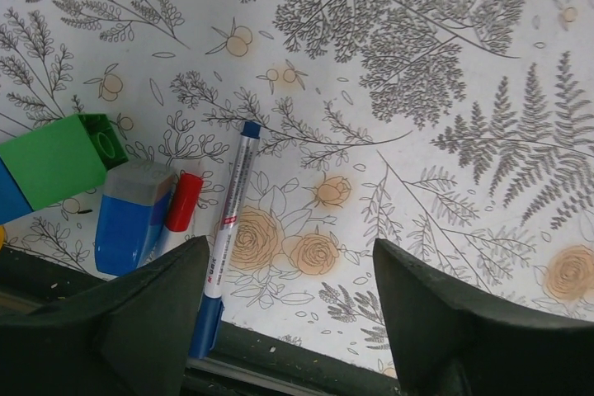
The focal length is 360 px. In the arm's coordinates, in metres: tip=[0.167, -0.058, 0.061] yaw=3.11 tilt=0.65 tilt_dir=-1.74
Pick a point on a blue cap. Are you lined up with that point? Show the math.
Blue cap: pixel (211, 309)
Where the gripper would land, going straight down: (280, 212)
Error right in the picture ≈ -0.040 m
Error up in the picture ≈ -0.055 m
Picture right, in the arm's axes = (cos(yaw), sin(yaw)) = (cos(3.11), sin(3.11)) = (-1.000, 0.032)
Picture up, in the arm's axes = (-sin(yaw), cos(yaw)) = (-0.032, -1.000)
Move = error right × picture right + error up × picture up = -0.040 × (-1.000, 0.032) + (-0.055) × (-0.032, -1.000) = (0.042, 0.054) m
Target = tip + move = (0.167, -0.058) + (0.042, 0.054) = (0.209, -0.004) m
Length of the move = √(0.042² + 0.054²) = 0.068 m
Lined up (within 0.02 m)? 0.068 ≥ 0.02, so no
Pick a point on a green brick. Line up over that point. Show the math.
Green brick: pixel (58, 158)
Where the gripper would land, going straight down: (280, 212)
Error right in the picture ≈ -0.099 m
Error up in the picture ≈ 0.035 m
Picture right, in the arm's axes = (cos(yaw), sin(yaw)) = (cos(3.11), sin(3.11)) = (-1.000, 0.032)
Picture up, in the arm's axes = (-sin(yaw), cos(yaw)) = (-0.032, -1.000)
Move = error right × picture right + error up × picture up = -0.099 × (-1.000, 0.032) + 0.035 × (-0.032, -1.000) = (0.098, -0.038) m
Target = tip + move = (0.167, -0.058) + (0.098, -0.038) = (0.265, -0.096) m
Length of the move = √(0.098² + (-0.038)²) = 0.105 m
Lined up to begin with (within 0.02 m)? 0.105 ≥ 0.02, so no
